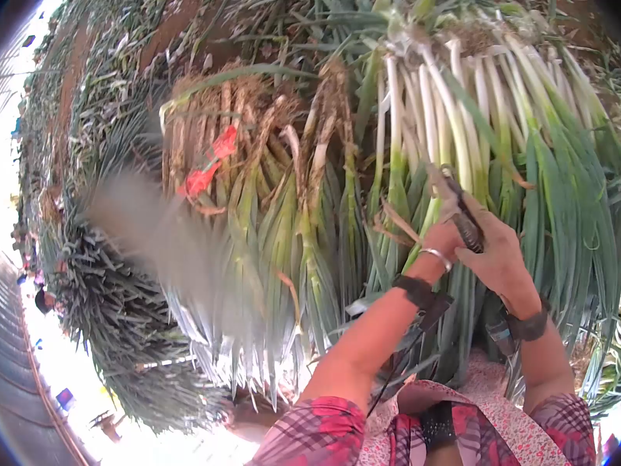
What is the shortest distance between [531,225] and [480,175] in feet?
0.476

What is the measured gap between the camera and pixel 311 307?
586 mm

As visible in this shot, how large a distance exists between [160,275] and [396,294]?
637 millimetres

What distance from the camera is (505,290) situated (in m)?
0.219

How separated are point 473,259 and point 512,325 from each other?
0.119m

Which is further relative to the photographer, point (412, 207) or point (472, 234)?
point (412, 207)

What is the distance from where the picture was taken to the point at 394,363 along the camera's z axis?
0.575m

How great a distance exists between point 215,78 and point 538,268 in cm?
81.8

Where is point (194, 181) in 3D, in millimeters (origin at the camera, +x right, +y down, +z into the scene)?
(-262, -118, 487)

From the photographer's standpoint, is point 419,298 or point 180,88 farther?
point 180,88

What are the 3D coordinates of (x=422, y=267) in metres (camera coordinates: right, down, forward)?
(0.163, 0.050, 0.319)

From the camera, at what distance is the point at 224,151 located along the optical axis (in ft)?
1.436

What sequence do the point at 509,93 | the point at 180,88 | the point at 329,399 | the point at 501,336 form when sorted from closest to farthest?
1. the point at 329,399
2. the point at 501,336
3. the point at 509,93
4. the point at 180,88

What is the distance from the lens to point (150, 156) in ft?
2.867

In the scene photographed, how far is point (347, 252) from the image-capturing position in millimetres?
622

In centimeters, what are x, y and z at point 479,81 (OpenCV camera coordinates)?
(35.9, -33.1, 34.0)

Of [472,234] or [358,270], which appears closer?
[472,234]

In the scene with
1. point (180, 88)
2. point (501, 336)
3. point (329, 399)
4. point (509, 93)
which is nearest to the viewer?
point (329, 399)

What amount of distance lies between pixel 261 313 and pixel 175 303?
0.899 feet

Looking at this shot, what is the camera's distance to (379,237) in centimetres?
52.4

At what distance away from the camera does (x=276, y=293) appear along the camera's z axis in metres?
0.588

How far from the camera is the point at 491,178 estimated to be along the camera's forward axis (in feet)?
1.233

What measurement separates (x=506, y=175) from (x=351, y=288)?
480 mm
